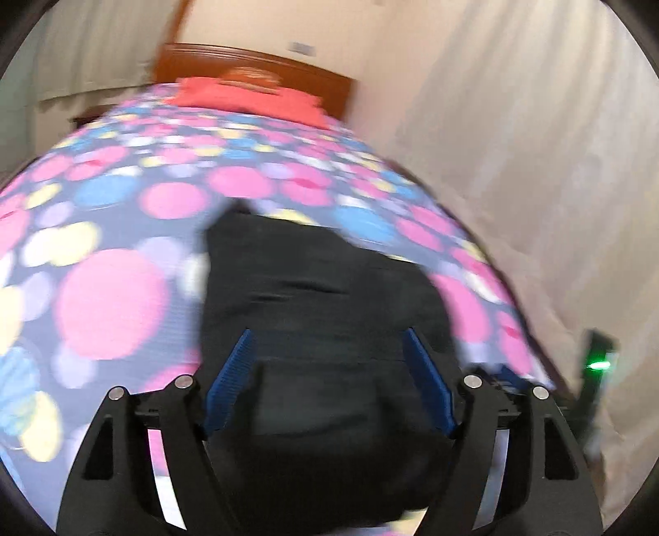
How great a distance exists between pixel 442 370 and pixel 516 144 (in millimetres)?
799

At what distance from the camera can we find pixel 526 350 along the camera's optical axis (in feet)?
1.418

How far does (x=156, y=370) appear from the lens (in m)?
0.201

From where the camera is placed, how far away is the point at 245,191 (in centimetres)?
50.4

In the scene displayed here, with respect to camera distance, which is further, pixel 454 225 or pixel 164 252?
pixel 454 225

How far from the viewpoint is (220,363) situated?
81 millimetres

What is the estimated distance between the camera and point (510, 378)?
8.28 inches

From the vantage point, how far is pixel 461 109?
71.8cm

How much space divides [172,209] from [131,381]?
30.9 cm

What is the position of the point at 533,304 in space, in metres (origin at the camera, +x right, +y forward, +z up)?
(0.478, 0.451, -0.089)

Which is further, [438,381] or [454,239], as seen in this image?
[454,239]

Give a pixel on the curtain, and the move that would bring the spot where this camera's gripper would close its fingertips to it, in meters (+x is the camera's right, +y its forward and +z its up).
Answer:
(536, 165), offset (0.570, 0.355, 0.314)

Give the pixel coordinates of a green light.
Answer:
(597, 365)

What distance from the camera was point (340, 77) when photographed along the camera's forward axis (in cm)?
149.2

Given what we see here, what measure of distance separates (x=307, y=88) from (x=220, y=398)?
1.929 m

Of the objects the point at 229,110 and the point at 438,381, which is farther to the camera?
the point at 229,110

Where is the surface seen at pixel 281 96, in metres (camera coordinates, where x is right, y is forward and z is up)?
(-0.282, 1.206, 0.980)

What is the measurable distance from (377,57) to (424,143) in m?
1.001

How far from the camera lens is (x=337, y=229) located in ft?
1.696
